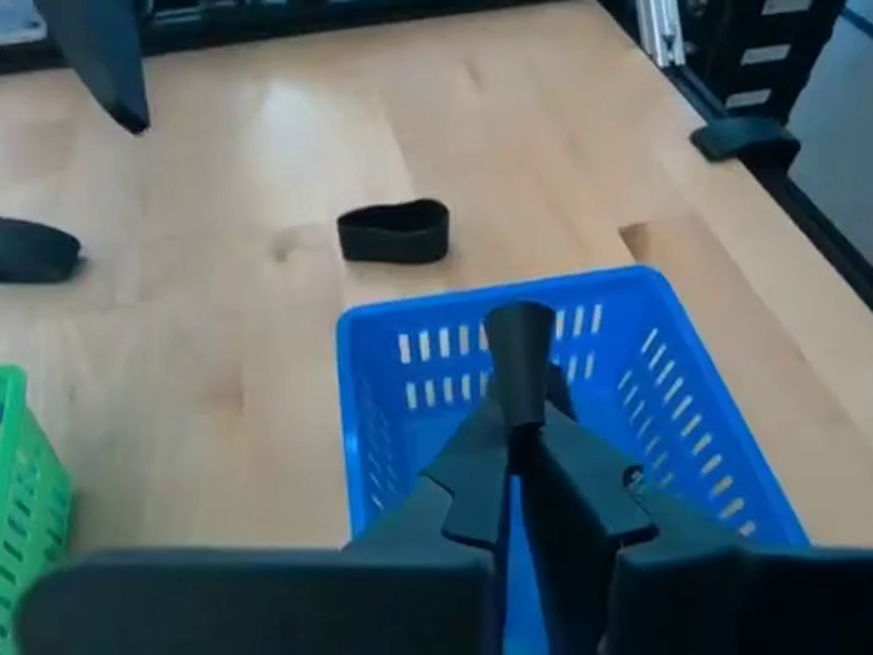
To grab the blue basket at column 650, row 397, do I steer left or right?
Right

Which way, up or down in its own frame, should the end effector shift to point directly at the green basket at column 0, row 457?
Down

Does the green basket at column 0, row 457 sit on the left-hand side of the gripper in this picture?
Yes

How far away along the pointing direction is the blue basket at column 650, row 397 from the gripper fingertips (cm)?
~9.3 cm

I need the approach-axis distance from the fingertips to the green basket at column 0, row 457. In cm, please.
~4.7 cm

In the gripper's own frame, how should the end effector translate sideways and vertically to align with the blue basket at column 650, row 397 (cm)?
5.7 cm to the right, then 3.7 cm down

